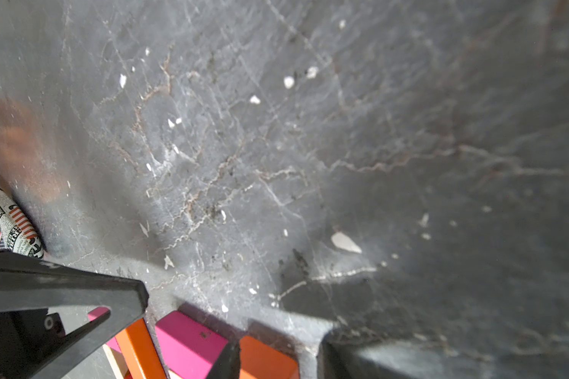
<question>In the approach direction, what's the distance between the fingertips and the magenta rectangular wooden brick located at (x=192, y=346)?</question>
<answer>Measured along the approach axis, the fingertips are short of the magenta rectangular wooden brick located at (x=192, y=346) by 2.6 centimetres.</answer>
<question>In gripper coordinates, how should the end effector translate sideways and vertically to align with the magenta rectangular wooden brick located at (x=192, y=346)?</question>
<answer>The sideways and vertical offset from the gripper's axis to the magenta rectangular wooden brick located at (x=192, y=346) is 4.7 centimetres to the left and 3.0 centimetres down.</answer>
